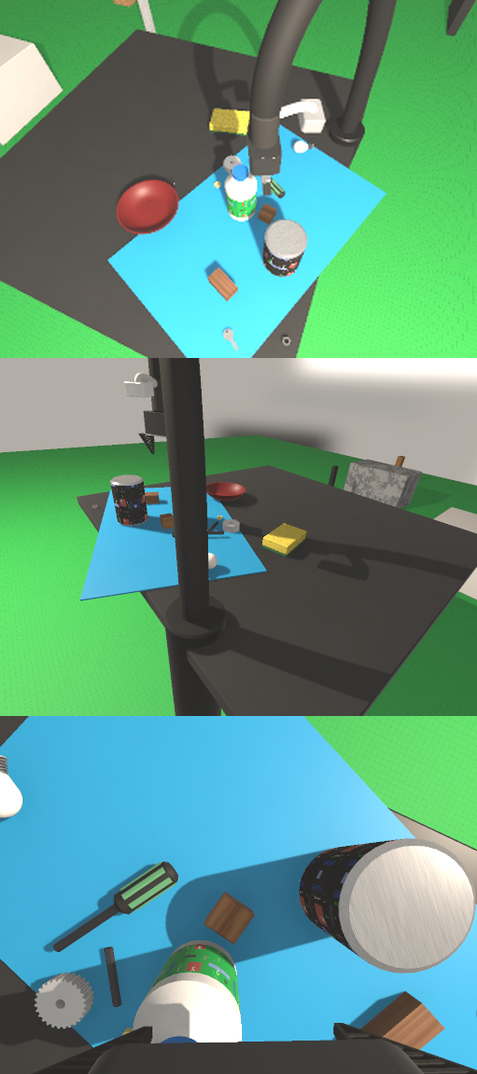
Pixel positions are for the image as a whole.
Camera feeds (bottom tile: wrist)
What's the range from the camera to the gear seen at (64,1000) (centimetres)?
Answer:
Somewhere near 27.6 centimetres.
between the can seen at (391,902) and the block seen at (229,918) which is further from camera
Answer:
Probably the block.
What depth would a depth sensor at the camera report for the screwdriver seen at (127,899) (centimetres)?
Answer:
Looks like 26.5 centimetres.
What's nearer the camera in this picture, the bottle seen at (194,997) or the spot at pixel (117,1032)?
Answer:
The bottle seen at (194,997) is in front.
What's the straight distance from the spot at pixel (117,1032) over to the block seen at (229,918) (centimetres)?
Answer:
Estimated: 15.0 centimetres.
